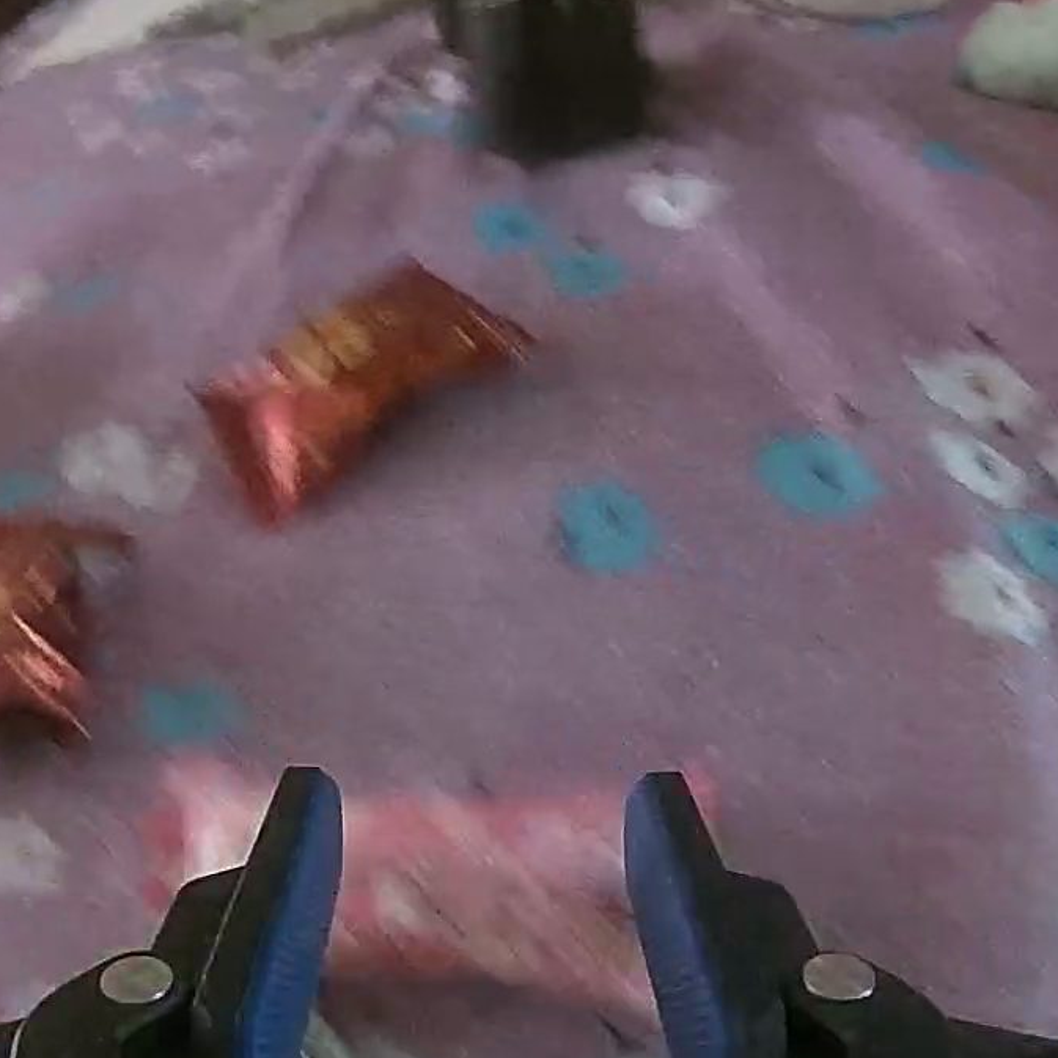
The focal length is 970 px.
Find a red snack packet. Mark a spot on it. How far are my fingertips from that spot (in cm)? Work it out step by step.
Where the fingertips would meet: pixel (476, 811), depth ~ 12.9 cm
Red snack packet: pixel (291, 417), depth ~ 22.0 cm
Forward = object depth - fingertip depth = 22.0 - 12.9 = 9.1 cm
Right of the fingertips ~ -4.2 cm
Down from the fingertips ~ -6.6 cm
Straight-line distance = sqrt(forward**2 + right**2 + down**2) = sqrt(9.1**2 + (-4.2)**2 + (-6.6)**2) = 12.0 cm
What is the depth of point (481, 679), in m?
0.182
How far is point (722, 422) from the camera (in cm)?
20.9
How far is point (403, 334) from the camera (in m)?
0.227
